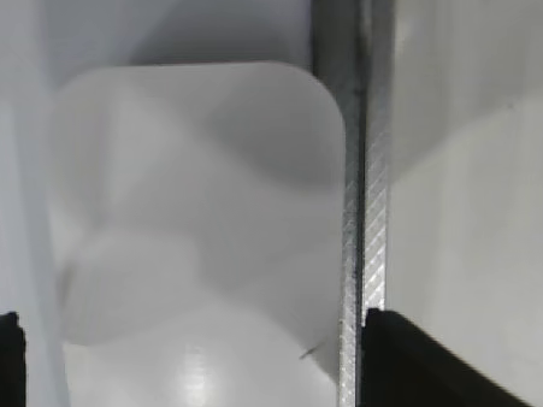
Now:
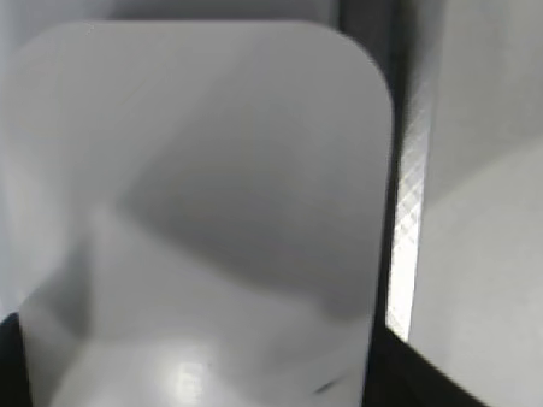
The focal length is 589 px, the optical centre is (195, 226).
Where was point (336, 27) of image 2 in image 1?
[307, 68]
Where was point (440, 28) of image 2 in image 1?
[391, 70]
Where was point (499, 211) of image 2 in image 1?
[449, 216]
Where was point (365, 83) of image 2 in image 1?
[327, 105]
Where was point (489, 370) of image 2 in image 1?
hidden
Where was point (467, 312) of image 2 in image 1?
[431, 305]
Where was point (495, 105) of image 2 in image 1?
[439, 129]
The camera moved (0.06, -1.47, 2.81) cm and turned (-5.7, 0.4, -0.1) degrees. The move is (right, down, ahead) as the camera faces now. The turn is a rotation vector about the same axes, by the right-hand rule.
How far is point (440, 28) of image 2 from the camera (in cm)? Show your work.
Same point in image 1: (391, 70)
Lens distortion: small
With the camera's turn undone = (391, 70) rotated by (5.7, -0.4, 0.1) degrees = (393, 6)
Parallax in x = 393 - 440 = -47 px
Pixels from centre = 393 - 195 = 198 px
Depth = (focal length * move right - pixels from centre * move ahead) / parallax = (589 * 0.06 - 198 * 2.81) / (-47) = (35.34 - 556.38) / (-47) = -521.04 / (-47) = 11.1 cm
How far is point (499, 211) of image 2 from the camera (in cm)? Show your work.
Same point in image 1: (449, 216)
Lens distortion: small
With the camera's turn undone = (449, 216) rotated by (5.7, -0.4, 0.1) degrees = (446, 158)
Parallax in x = 446 - 499 = -53 px
Pixels from centre = 446 - 195 = 251 px
Depth = (focal length * move right - pixels from centre * move ahead) / parallax = (589 * 0.06 - 251 * 2.81) / (-53) = (35.34 - 705.31) / (-53) = -669.97 / (-53) = 12.6 cm
